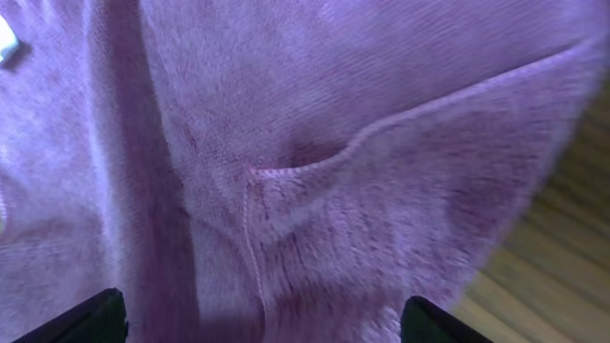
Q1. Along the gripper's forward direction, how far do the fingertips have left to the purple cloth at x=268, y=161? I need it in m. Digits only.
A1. 0.074

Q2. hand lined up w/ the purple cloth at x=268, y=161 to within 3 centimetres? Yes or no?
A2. yes

